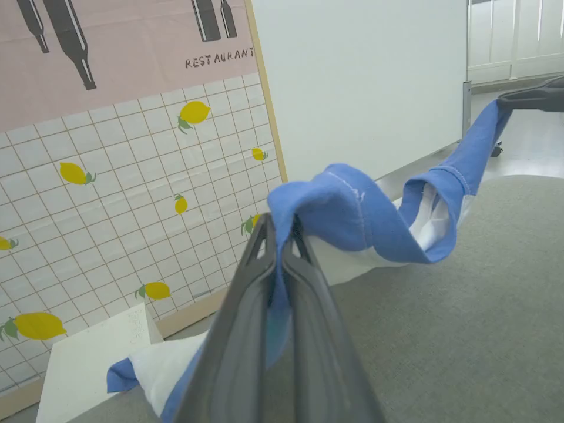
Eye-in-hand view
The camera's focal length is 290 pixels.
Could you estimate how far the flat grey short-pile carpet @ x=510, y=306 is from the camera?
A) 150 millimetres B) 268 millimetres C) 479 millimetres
B) 268 millimetres
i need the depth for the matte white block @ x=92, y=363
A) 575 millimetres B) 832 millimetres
A) 575 millimetres
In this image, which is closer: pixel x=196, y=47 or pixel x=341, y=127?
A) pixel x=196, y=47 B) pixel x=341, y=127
A) pixel x=196, y=47
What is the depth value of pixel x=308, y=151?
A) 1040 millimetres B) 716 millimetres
A) 1040 millimetres
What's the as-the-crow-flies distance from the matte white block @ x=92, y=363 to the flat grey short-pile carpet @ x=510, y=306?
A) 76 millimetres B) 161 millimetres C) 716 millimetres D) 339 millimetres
C) 716 millimetres
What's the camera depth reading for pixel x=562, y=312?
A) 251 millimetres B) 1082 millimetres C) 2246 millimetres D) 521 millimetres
A) 251 millimetres
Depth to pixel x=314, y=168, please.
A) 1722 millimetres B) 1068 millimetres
B) 1068 millimetres
